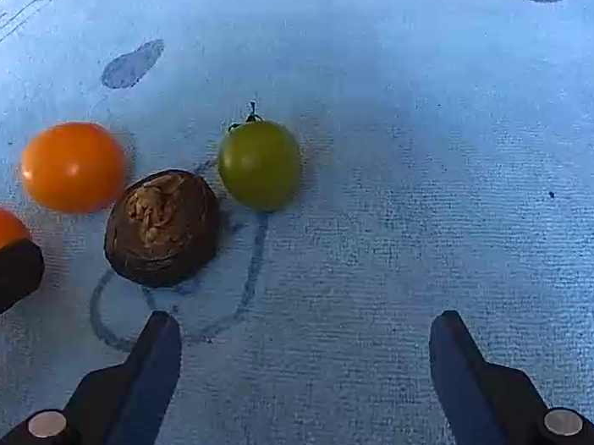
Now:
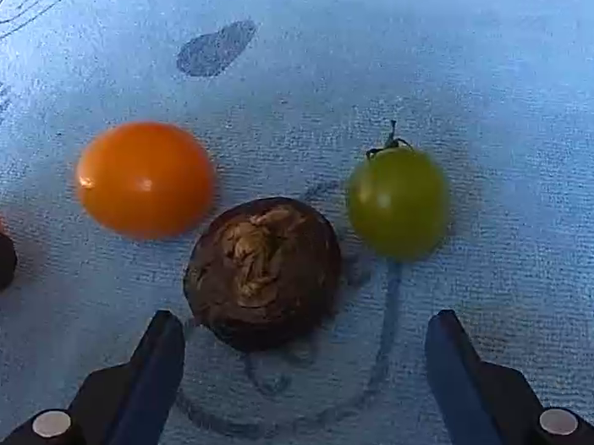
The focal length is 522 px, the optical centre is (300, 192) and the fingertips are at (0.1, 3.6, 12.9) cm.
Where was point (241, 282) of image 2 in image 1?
[143, 233]
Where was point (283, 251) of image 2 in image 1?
[170, 204]
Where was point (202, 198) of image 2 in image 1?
[117, 177]
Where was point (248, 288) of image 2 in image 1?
[147, 237]
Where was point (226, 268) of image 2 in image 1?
[132, 224]
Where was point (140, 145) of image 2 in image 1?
[67, 140]
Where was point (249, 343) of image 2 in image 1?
[150, 282]
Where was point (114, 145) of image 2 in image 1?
[46, 141]
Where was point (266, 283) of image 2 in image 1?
[159, 230]
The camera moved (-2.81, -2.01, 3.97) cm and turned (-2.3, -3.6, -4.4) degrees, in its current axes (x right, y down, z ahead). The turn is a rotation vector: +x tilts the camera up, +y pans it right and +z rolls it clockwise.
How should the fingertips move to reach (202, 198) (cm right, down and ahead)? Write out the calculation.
Match in image 1: (117, 177)
Lens distortion: small
Without the rotation = (117, 177) rotated by (2.3, 3.6, 4.4) degrees = (155, 144)
Parallax in y = 144 - 198 = -54 px
Pixels from centre = 144 - 192 = -48 px
Depth = (focal length * move down - pixels from centre * move ahead) / parallax = (522 * (-2.01) - (-48) * 3.97) / (-54) = (-1049.22 - (-190.56)) / (-54) = -858.66 / (-54) = 15.9 cm
Right of the camera = (x - centre x) * depth / focal length = (202 - 300) * 15.9 / 522 = -3.0 cm
Down from the camera = (y - centre y) * depth / focal length = (198 - 192) * 15.9 / 522 = 0.2 cm
Offset = (right, down, depth) - fingertips = (-3.0, 0.2, 15.9) - (0.1, 3.6, 12.9) = (-3.1, -3.4, 3.0) cm
Between the fingers? no
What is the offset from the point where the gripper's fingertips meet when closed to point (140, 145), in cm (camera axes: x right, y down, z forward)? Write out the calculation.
Match in image 1: (67, 140)
Lens distortion: too large to triangulate
Depth ≈ 14.6 cm
Right of the camera = (x - centre x) * depth / focal length = (140 - 300) * 14.6 / 522 = -4.5 cm
Down from the camera = (y - centre y) * depth / focal length = (145 - 192) * 14.6 / 522 = -1.3 cm
Offset = (right, down, depth) - fingertips = (-4.5, -1.3, 14.6) - (0.1, 3.6, 12.9) = (-4.6, -4.9, 1.7) cm
Between the fingers? no
